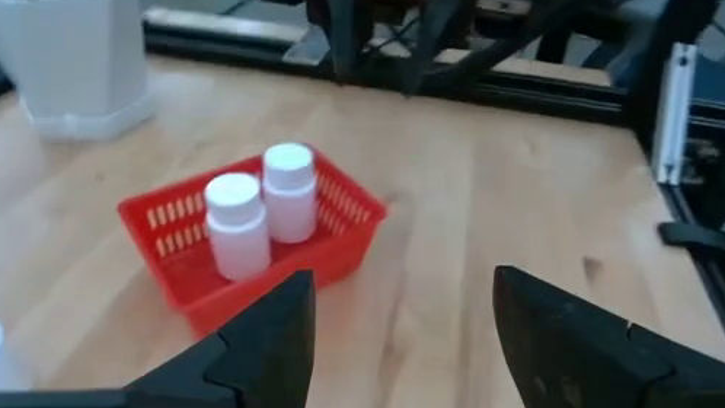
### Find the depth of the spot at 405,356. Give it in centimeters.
approx. 30.5 centimeters

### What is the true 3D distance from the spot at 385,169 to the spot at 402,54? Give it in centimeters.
approx. 26.1 centimeters

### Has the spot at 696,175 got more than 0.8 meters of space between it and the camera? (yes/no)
no

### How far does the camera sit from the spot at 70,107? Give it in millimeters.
approx. 448 millimeters

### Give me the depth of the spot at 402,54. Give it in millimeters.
approx. 659 millimeters

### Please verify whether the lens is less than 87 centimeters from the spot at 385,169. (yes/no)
yes

